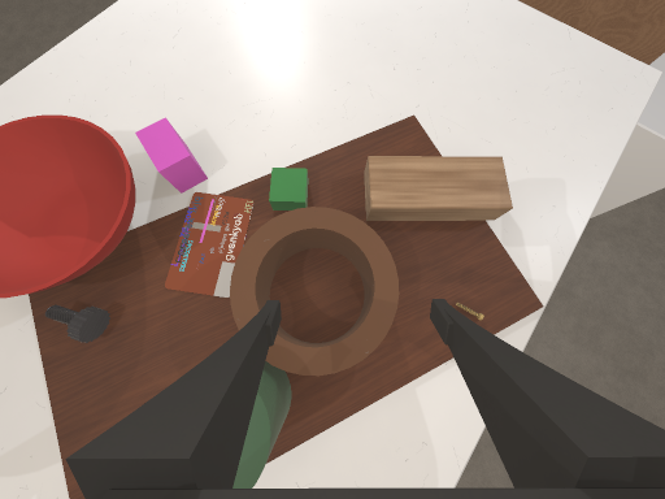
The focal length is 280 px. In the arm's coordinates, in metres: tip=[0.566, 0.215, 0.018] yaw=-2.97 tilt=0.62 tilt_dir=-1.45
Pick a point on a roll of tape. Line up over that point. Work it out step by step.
Roll of tape: at (340, 241)
Going straight down, the gripper lands at: (344, 316)
Offset right in the image ≈ -0.003 m
Offset up in the image ≈ 0.052 m
Image right, in the arm's axes = (cos(yaw), sin(yaw)) = (cos(-2.97), sin(-2.97)) = (-0.985, -0.171)
Image up, in the arm's axes = (-sin(yaw), cos(yaw)) = (0.171, -0.985)
Move = offset right * image right + offset up * image up = -0.003 * (-0.985, -0.171) + 0.052 * (0.171, -0.985) = (0.012, -0.051) m
Target = tip + move = (0.566, 0.215) + (0.012, -0.051) = (0.578, 0.164) m
Distance to move = sqrt(0.012^2 + (-0.051)^2) = 0.052 m
Lined up to begin with (within 0.02 m)? 0.052 >= 0.02, so no
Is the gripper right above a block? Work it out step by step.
Block: at (288, 189)
Going straight down, the gripper lands at: (344, 316)
Offset right in the image ≈ -0.044 m
Offset up in the image ≈ 0.102 m
Image right, in the arm's axes = (cos(yaw), sin(yaw)) = (cos(-2.97), sin(-2.97)) = (-0.985, -0.171)
Image up, in the arm's axes = (-sin(yaw), cos(yaw)) = (0.171, -0.985)
Move = offset right * image right + offset up * image up = -0.044 * (-0.985, -0.171) + 0.102 * (0.171, -0.985) = (0.061, -0.093) m
Target = tip + move = (0.566, 0.215) + (0.061, -0.093) = (0.627, 0.122) m
Distance to move = sqrt(0.061^2 + (-0.093)^2) = 0.111 m
Lined up (within 0.02 m)? 0.111 >= 0.02, so no
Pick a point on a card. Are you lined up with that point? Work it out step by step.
Card: at (209, 244)
Going straight down, the gripper lands at: (344, 316)
Offset right in the image ≈ -0.112 m
Offset up in the image ≈ 0.059 m
Image right, in the arm's axes = (cos(yaw), sin(yaw)) = (cos(-2.97), sin(-2.97)) = (-0.985, -0.171)
Image up, in the arm's axes = (-sin(yaw), cos(yaw)) = (0.171, -0.985)
Move = offset right * image right + offset up * image up = -0.112 * (-0.985, -0.171) + 0.059 * (0.171, -0.985) = (0.120, -0.039) m
Target = tip + move = (0.566, 0.215) + (0.120, -0.039) = (0.686, 0.176) m
Distance to move = sqrt(0.120^2 + (-0.039)^2) = 0.126 m
Lined up (within 0.02 m)? 0.126 >= 0.02, so no
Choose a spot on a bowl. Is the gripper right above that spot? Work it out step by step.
Bowl: at (59, 200)
Going straight down, the gripper lands at: (344, 316)
Offset right in the image ≈ -0.240 m
Offset up in the image ≈ 0.097 m
Image right, in the arm's axes = (cos(yaw), sin(yaw)) = (cos(-2.97), sin(-2.97)) = (-0.985, -0.171)
Image up, in the arm's axes = (-sin(yaw), cos(yaw)) = (0.171, -0.985)
Move = offset right * image right + offset up * image up = -0.240 * (-0.985, -0.171) + 0.097 * (0.171, -0.985) = (0.253, -0.055) m
Target = tip + move = (0.566, 0.215) + (0.253, -0.055) = (0.819, 0.160) m
Distance to move = sqrt(0.253^2 + (-0.055)^2) = 0.259 m
Lined up (within 0.02 m)? 0.259 >= 0.02, so no
